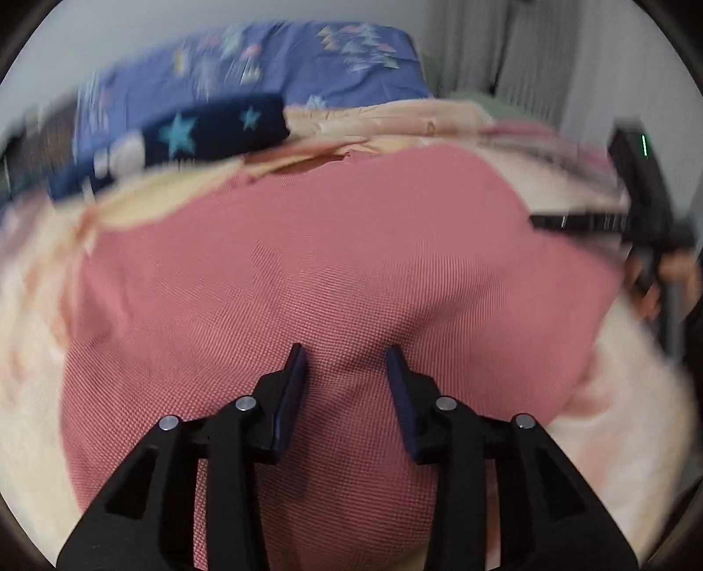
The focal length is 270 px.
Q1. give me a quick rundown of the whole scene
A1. A pink textured cloth is spread over a cream and orange patterned surface, with a black two-fingered gripper in the foreground. Behind it are a navy fabric item with light blue stars and a blue printed fabric item, with grey curtain-like folds at the back. At the right, a hand is next to another black gripper-like device.

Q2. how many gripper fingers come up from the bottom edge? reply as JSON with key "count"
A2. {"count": 2}

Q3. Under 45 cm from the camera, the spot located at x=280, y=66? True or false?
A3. false

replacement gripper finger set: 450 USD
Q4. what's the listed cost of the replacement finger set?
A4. The replacement gripper finger set costs 450 USD.

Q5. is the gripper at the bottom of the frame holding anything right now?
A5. No, its jaws are open with nothing gripped between them.

